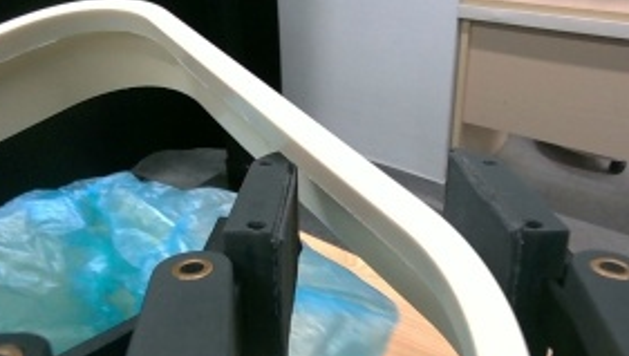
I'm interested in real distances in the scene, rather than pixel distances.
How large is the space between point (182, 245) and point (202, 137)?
1.751 m

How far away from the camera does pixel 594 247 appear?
150.6cm

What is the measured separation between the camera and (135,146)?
1688 mm

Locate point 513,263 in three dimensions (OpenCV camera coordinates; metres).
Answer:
(0.031, 0.013, 0.074)

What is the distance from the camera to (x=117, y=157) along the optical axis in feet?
5.386

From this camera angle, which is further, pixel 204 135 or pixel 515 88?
pixel 204 135

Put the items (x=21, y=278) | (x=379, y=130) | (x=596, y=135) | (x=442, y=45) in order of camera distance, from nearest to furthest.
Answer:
(x=21, y=278)
(x=596, y=135)
(x=442, y=45)
(x=379, y=130)

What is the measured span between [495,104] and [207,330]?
62.52 inches

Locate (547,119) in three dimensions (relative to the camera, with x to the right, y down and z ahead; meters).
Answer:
(0.701, -0.176, 1.429)

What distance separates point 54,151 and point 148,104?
343mm

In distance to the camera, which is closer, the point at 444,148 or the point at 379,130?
the point at 444,148

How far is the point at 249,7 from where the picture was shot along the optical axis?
5.178ft

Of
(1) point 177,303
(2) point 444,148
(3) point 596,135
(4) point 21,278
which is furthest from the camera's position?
(2) point 444,148

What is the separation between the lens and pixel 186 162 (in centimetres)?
187.0

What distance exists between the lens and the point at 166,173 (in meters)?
1.791

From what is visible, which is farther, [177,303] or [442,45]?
[442,45]

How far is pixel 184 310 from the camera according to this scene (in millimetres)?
61

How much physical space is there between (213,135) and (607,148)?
4.520ft

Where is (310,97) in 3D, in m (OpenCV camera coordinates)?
(-0.016, -0.329, 1.972)

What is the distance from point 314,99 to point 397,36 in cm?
48.7

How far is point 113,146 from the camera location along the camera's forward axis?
1.615 meters

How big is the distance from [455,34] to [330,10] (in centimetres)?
47.8

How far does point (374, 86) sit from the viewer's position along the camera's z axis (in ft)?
5.707
